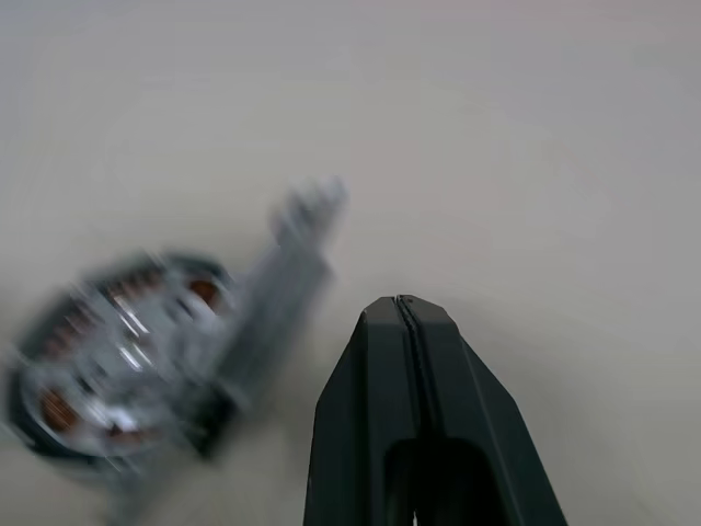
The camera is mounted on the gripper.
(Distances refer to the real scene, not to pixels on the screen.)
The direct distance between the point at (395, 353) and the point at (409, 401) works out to 0.9 centimetres.
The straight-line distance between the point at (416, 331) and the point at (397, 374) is 1.1 centimetres.
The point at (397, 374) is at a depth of 6.3 centimetres.
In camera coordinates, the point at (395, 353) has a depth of 6.7 centimetres.
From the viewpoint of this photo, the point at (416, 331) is 7.3 centimetres away.
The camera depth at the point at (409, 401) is 6.0 centimetres.
